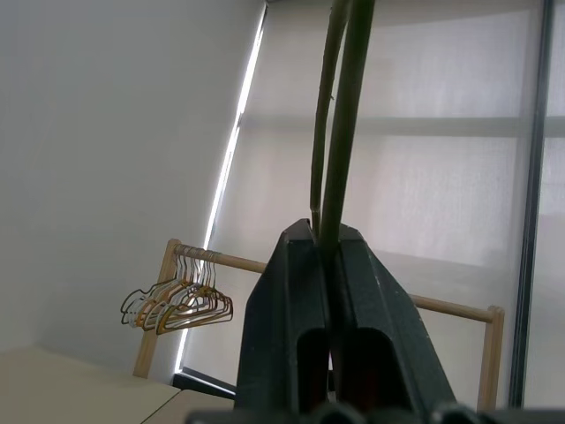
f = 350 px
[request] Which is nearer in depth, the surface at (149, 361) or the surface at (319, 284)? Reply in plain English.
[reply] For the surface at (149, 361) versus the surface at (319, 284), closer to the camera is the surface at (319, 284).
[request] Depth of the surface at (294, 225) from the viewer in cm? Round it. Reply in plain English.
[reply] The surface at (294, 225) has a depth from the camera of 8 cm.
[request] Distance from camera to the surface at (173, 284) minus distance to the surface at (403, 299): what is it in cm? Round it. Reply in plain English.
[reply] The additional distance from the camera to the surface at (173, 284), beyond the surface at (403, 299), is 82 cm.
